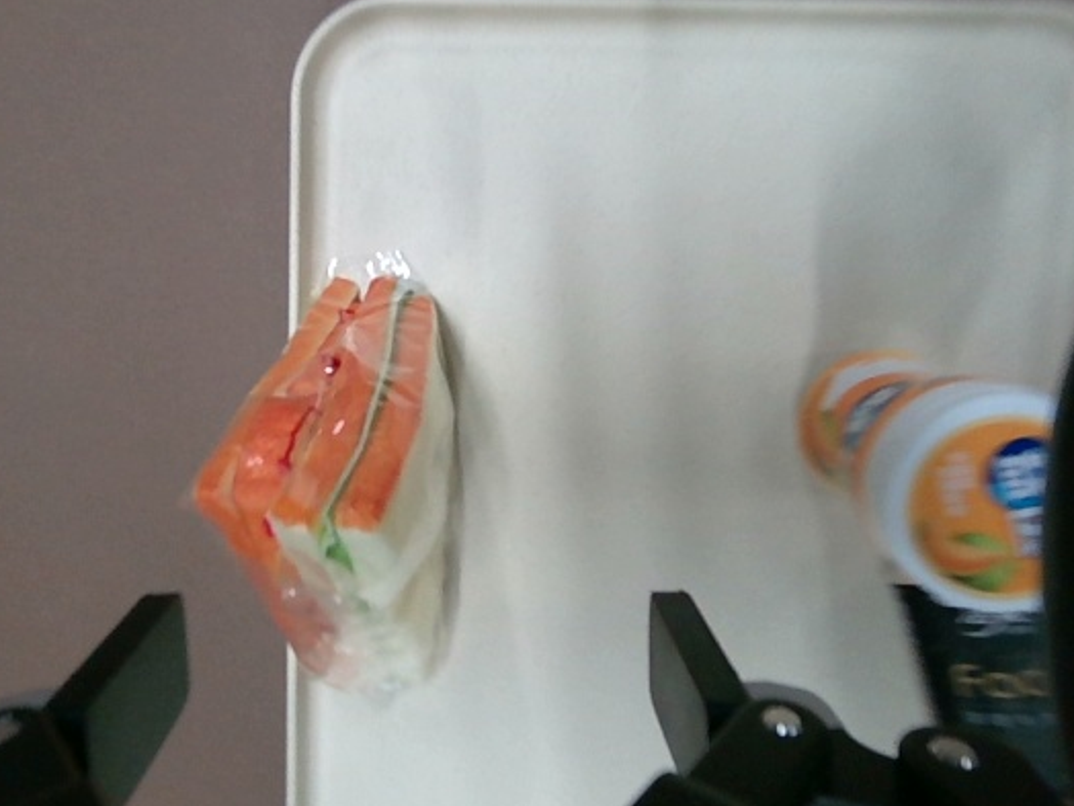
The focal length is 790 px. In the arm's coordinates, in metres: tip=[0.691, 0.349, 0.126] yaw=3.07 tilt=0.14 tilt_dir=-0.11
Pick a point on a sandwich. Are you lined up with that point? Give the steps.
Sandwich: pixel (347, 489)
Spot straight below the gripper: (500, 434)
Offset right in the image ≈ -0.026 m
Offset up in the image ≈ 0.011 m (measured in the arm's xy plane; from this camera angle, the point appears below the landing spot)
Image right, in the arm's axes = (cos(yaw), sin(yaw)) = (cos(3.07), sin(3.07)) = (-0.997, 0.072)
Image up, in the arm's axes = (-sin(yaw), cos(yaw)) = (-0.072, -0.997)
Move = offset right × image right + offset up × image up = -0.026 × (-0.997, 0.072) + 0.011 × (-0.072, -0.997) = (0.025, -0.013) m
Target = tip + move = (0.691, 0.349) + (0.025, -0.013) = (0.716, 0.336) m
Length of the move = √(0.025² + (-0.013)²) = 0.028 m
Lined up (within 0.02 m)? 0.028 ≥ 0.02, so no
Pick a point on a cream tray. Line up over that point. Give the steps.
Cream tray: pixel (671, 226)
Spot straight below the gripper: (500, 434)
Offset right in the image ≈ 0.059 m
Offset up in the image ≈ 0.072 m
Image right, in the arm's axes = (cos(yaw), sin(yaw)) = (cos(3.07), sin(3.07)) = (-0.997, 0.072)
Image up, in the arm's axes = (-sin(yaw), cos(yaw)) = (-0.072, -0.997)
Move = offset right × image right + offset up × image up = 0.059 × (-0.997, 0.072) + 0.072 × (-0.072, -0.997) = (-0.064, -0.068) m
Target = tip + move = (0.691, 0.349) + (-0.064, -0.068) = (0.627, 0.281) m
Length of the move = √((-0.064)² + (-0.068)²) = 0.093 m
Lined up to begin with (within 0.02 m)? 0.093 ≥ 0.02, so no
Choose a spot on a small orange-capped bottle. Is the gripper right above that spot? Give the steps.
Small orange-capped bottle: pixel (947, 493)
Spot straight below the gripper: (500, 434)
Offset right in the image ≈ 0.115 m
Offset up in the image ≈ 0.009 m (measured in the arm's xy plane; from this camera angle, the point appears below the landing spot)
Image right, in the arm's axes = (cos(yaw), sin(yaw)) = (cos(3.07), sin(3.07)) = (-0.997, 0.072)
Image up, in the arm's axes = (-sin(yaw), cos(yaw)) = (-0.072, -0.997)
Move = offset right × image right + offset up × image up = 0.115 × (-0.997, 0.072) + 0.009 × (-0.072, -0.997) = (-0.115, -0.001) m
Target = tip + move = (0.691, 0.349) + (-0.115, -0.001) = (0.576, 0.348) m
Length of the move = √((-0.115)² + (-0.001)²) = 0.115 m
Lined up (within 0.02 m)? 0.115 ≥ 0.02, so no
